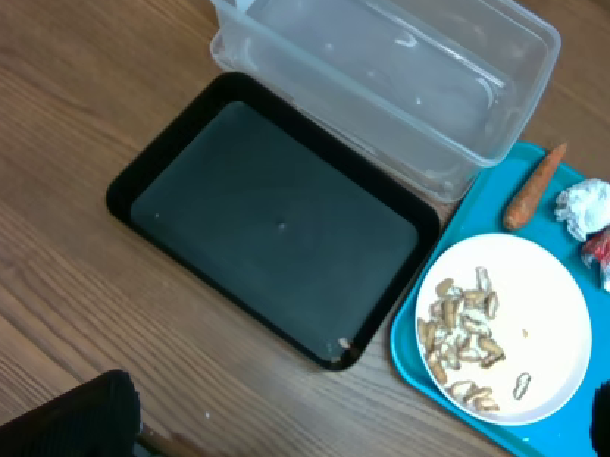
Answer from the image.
What distance is the spot at [412, 229] from the camera at?
Answer:
Depth: 48.8 centimeters.
How far off is the spot at [384, 85] from the spot at [190, 445]?
Answer:
Roughly 41.1 centimeters in a straight line.
What's the distance to the spot at [456, 382] from the camera position?
Answer:
The spot at [456, 382] sits about 43.9 centimeters away.
Which is further into the scene, the spot at [384, 85] or the spot at [340, 441]?
Answer:
The spot at [384, 85].
The spot at [356, 284] to the spot at [578, 418], how far?
Answer:
That's roughly 26.2 centimeters.
How much distance lies between the spot at [412, 229] and the spot at [456, 382], point to point?
Answer:
Close to 15.7 centimeters.
Depth estimate for the spot at [356, 284], please.
Answer:
Estimated at 46.9 centimeters.
Estimate depth: the spot at [190, 445].
Answer:
42.3 centimeters from the camera.
